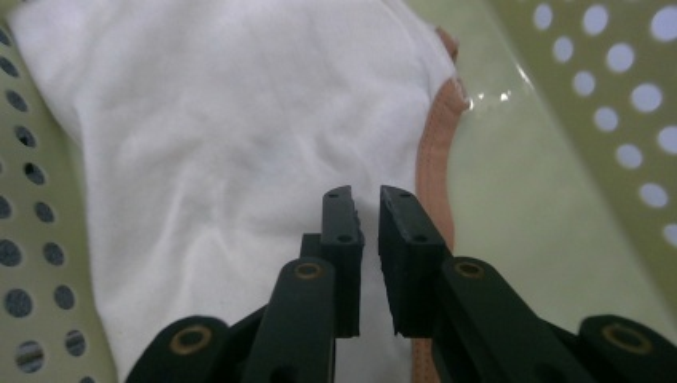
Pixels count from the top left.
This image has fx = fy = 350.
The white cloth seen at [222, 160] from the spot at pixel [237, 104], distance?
About 2.4 cm apart.

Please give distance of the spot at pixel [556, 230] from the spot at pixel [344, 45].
About 11.4 cm, straight-line.

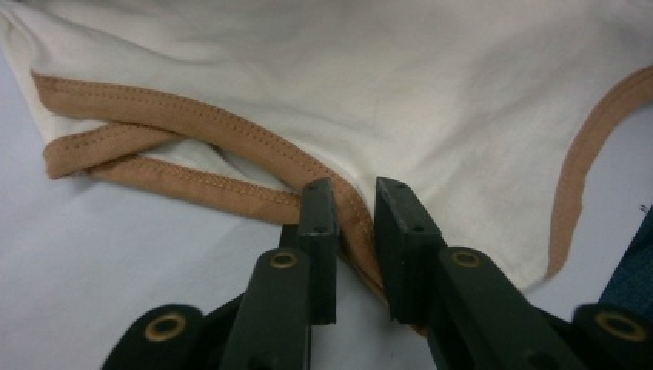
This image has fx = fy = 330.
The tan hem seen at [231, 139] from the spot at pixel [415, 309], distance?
About 6.7 cm apart.

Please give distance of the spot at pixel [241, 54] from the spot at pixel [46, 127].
About 7.2 cm, straight-line.

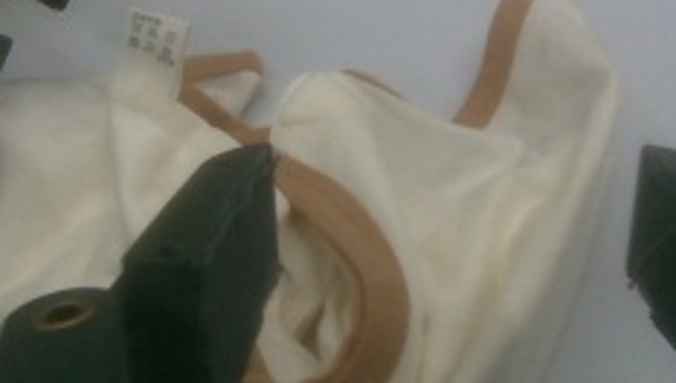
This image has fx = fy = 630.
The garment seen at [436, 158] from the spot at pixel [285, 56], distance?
About 8.8 cm apart.

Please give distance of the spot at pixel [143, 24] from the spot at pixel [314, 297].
About 9.2 cm, straight-line.

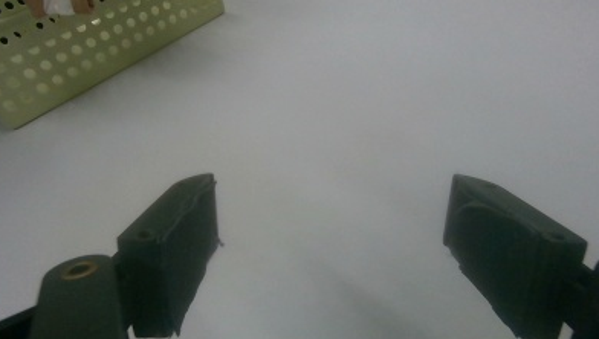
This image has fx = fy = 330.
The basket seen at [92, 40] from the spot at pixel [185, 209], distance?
About 33.3 cm apart.

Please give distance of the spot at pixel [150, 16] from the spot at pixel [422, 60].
About 28.2 cm, straight-line.

